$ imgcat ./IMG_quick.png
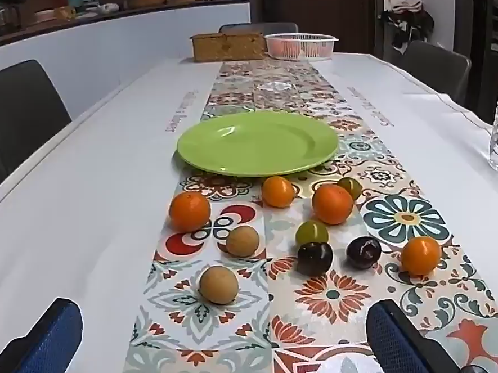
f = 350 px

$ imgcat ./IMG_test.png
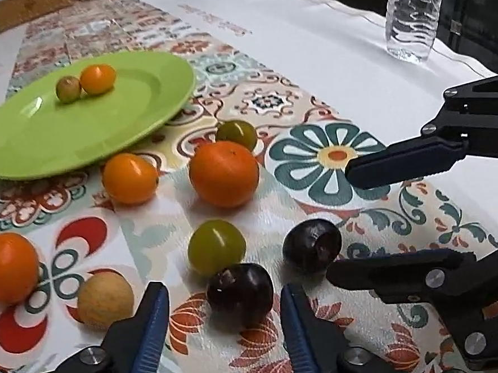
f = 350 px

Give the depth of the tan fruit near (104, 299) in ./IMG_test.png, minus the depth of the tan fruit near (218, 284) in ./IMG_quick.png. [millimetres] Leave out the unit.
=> -98
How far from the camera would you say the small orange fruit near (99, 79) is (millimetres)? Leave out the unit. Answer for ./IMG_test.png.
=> 303
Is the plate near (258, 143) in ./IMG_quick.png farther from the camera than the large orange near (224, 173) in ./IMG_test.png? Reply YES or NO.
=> YES
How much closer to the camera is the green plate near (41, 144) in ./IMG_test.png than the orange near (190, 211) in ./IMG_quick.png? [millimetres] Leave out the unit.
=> 48
